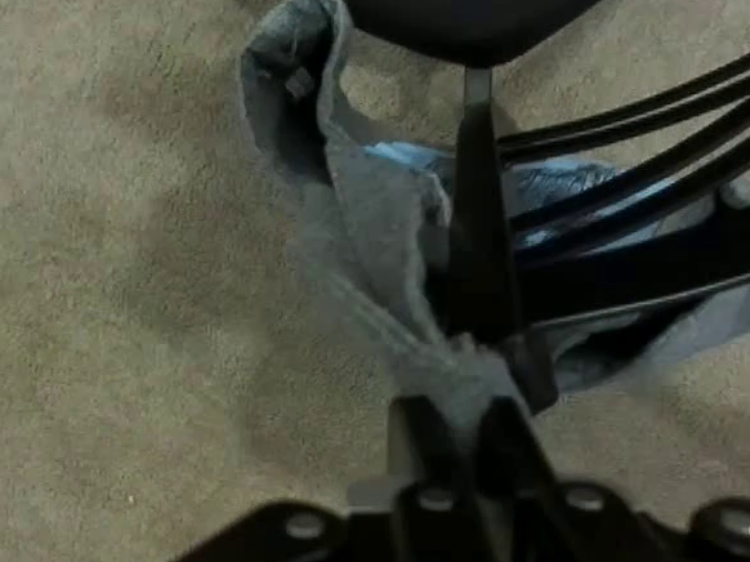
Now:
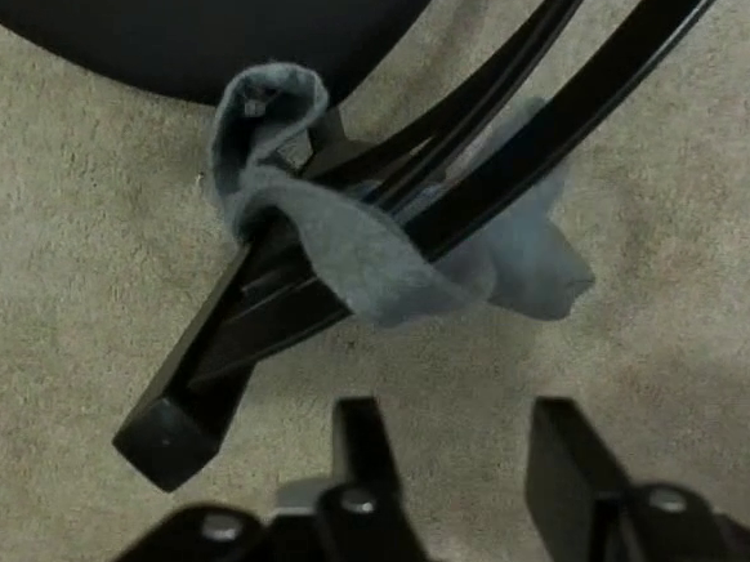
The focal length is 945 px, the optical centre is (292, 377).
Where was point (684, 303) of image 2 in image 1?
[744, 337]
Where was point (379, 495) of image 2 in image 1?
on the gripper
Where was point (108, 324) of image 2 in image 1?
[158, 236]
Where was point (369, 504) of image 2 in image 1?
on the gripper
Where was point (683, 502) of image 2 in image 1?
on the gripper
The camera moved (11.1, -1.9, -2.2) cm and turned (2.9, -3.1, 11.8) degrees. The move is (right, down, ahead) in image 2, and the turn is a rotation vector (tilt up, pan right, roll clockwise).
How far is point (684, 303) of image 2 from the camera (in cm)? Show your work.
In image 1: (744, 337)
Lens distortion: small
Corrected for the turn = (744, 337) rotated by (-2.9, 3.1, -11.8) degrees = (793, 285)
Shift in x = 793 − 684 = 109 px
Pixels from centre = 793 − 292 = 501 px
Depth = (focal length × move right − pixels from centre × move ahead) / shift = (945 × 11.1 − 501 × (-2.2)) / 109 = (10489.5 − (-1102.2)) / 109 = 11591.7 / 109 = 106.3 cm
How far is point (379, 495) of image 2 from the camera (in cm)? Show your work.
In image 1: it moves with the camera, so can't triangulate
Depth by eye ≈ 12.9 cm
